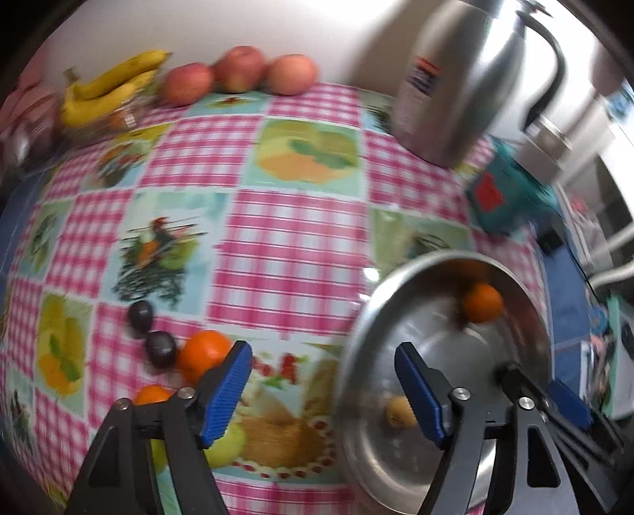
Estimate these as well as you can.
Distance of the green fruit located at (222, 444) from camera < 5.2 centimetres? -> No
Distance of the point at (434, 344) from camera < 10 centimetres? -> No
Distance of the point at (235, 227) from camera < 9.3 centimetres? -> No
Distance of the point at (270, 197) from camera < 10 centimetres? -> No
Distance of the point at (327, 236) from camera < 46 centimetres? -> Yes
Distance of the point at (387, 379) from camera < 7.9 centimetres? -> No
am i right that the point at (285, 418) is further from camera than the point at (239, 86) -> No
